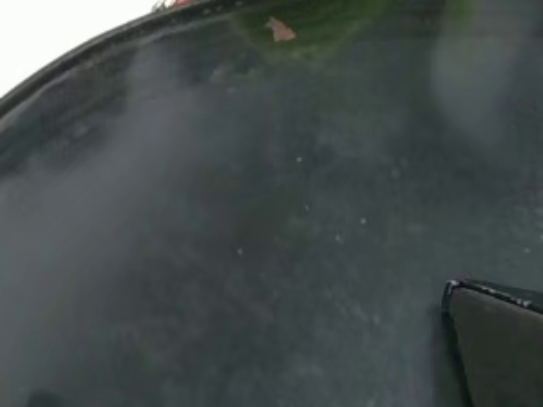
Give an estimate of the distance between the spot at <321, 397> and the spot at <420, 270>. In centimeters, please. Just the number.
Answer: 2.6
What depth does the camera see the spot at <420, 270> at (centimeters)? Just the number.
Answer: 11.6
distance from camera to the spot at <263, 331> (centimeters)? Just the number.
Answer: 11.2
what depth is the spot at <149, 286> at
In centimeters, please. Just the number.
Answer: 12.1
I need to know which of the spot at <239, 178> and the spot at <321, 397> is farther from the camera.
Answer: spot at <239, 178>
Find the distance between the spot at <460, 228> and the camera. In centimeters, please. Just the number.
Answer: 12.0
Does the spot at <435, 378> fall at a range of less than 20 centimeters from the camera?
Answer: yes
